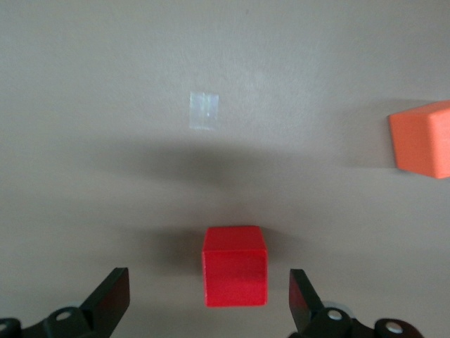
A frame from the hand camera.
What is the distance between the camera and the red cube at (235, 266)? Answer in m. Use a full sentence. In this image, the depth of the red cube at (235, 266) is roughly 0.201 meters.
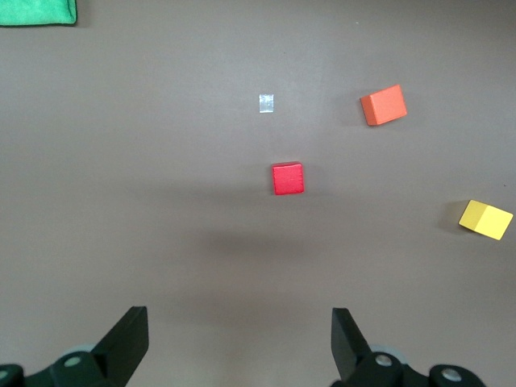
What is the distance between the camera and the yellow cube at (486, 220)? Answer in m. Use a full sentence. In this image, the depth of the yellow cube at (486, 220) is roughly 0.516 meters.
